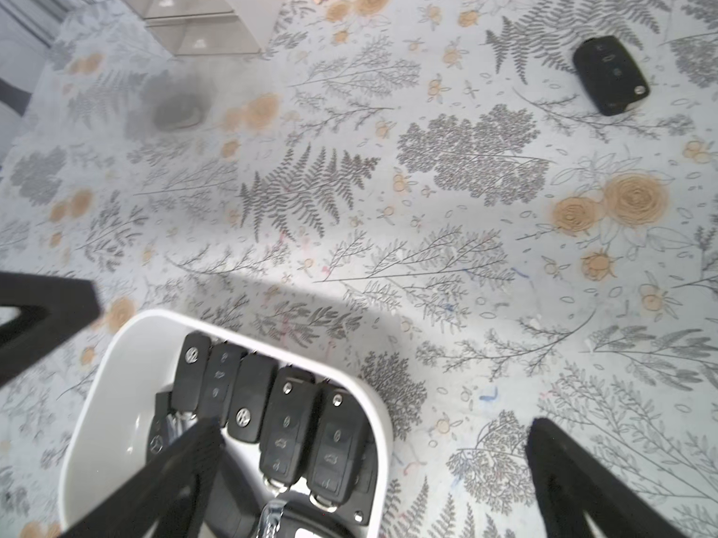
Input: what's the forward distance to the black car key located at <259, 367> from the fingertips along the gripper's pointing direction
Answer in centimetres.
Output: Along where the gripper points, the separation between its tips and the black car key located at <259, 367> is 13.8 centimeters.
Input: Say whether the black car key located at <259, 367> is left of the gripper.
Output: Yes
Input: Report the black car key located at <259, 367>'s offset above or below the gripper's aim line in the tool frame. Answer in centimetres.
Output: The gripper's vertical error to the black car key located at <259, 367>, expressed in its own frame, is 11.3 centimeters down.
